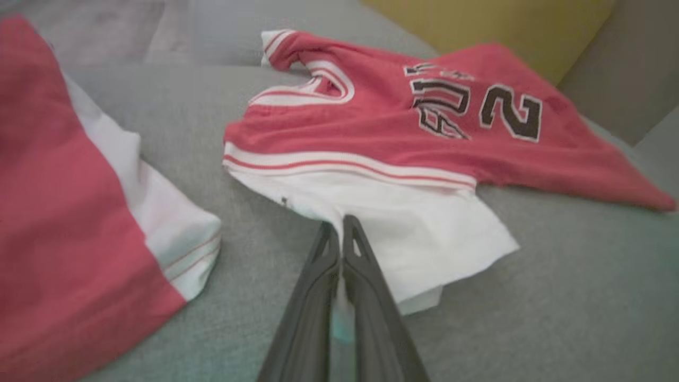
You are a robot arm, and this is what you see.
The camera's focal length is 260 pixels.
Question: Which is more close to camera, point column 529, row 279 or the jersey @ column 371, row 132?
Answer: point column 529, row 279

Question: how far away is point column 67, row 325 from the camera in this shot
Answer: 7.6 centimetres

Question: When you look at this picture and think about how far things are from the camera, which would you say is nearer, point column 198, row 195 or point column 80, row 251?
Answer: point column 80, row 251

